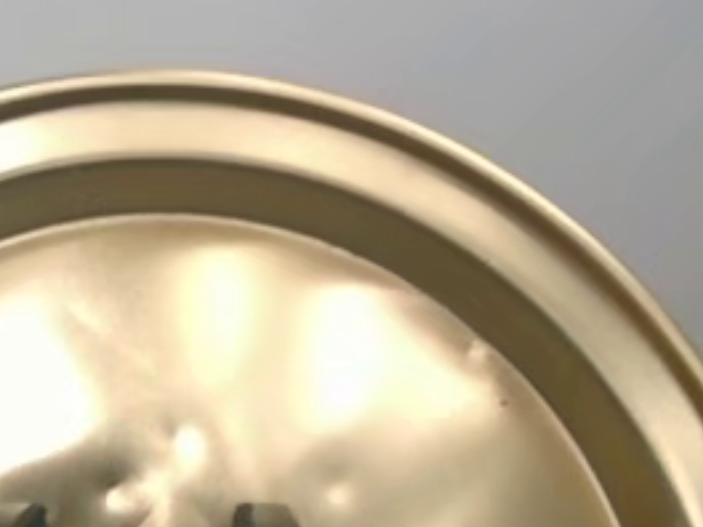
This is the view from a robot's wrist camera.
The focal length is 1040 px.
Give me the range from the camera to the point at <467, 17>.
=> 48.4 centimetres
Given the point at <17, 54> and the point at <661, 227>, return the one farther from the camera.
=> the point at <661, 227>
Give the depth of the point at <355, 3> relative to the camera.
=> 47.3 centimetres
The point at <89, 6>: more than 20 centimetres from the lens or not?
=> yes
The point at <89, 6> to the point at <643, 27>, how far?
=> 25.6 centimetres
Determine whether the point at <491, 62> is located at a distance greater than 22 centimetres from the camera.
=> yes
